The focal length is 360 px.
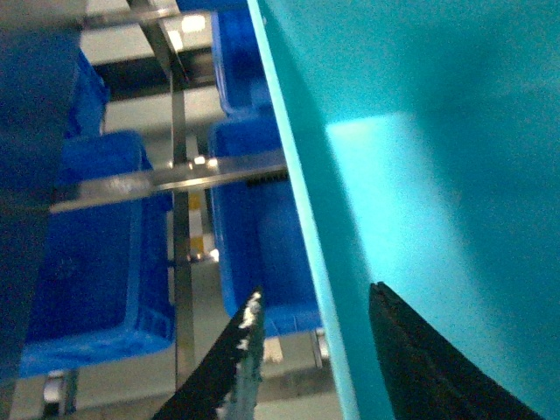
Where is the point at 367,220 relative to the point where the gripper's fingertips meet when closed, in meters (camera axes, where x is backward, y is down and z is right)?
(-0.103, -0.021, 0.038)

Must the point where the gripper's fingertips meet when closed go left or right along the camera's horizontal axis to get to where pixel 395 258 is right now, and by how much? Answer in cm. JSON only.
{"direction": "right", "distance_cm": 5.1}

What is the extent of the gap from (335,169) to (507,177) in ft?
0.329

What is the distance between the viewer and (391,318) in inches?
3.27

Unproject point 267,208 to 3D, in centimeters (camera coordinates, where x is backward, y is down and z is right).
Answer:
(-65.3, -1.9, -3.6)

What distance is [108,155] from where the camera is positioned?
0.564 m

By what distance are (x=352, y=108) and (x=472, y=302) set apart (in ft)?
0.404

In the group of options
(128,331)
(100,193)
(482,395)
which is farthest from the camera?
(128,331)

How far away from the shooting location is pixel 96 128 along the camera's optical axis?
72.9 centimetres

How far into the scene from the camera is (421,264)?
19.5cm

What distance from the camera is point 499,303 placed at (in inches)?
7.19

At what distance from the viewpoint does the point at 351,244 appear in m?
0.191

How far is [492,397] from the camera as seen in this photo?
6.2cm

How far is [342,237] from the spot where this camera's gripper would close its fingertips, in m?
0.095

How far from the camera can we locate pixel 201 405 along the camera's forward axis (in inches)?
2.41

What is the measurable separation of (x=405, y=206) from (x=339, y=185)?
0.040 meters

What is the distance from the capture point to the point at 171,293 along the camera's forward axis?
577 millimetres

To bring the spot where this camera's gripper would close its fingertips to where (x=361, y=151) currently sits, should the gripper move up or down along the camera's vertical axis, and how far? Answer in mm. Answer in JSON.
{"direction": "up", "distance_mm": 64}

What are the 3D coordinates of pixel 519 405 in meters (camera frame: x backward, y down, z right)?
(-0.061, 0.033, 0.041)

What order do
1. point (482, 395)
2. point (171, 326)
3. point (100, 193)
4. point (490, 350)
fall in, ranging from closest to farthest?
point (482, 395) → point (490, 350) → point (100, 193) → point (171, 326)

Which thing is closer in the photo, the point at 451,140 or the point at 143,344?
the point at 451,140

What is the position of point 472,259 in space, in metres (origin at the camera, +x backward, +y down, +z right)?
(-0.194, 0.023, 0.103)

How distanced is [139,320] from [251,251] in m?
0.207

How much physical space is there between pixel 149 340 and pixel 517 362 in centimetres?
43.6

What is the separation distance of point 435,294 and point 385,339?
0.111m

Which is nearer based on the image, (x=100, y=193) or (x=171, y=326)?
(x=100, y=193)

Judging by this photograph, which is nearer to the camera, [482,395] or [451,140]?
[482,395]
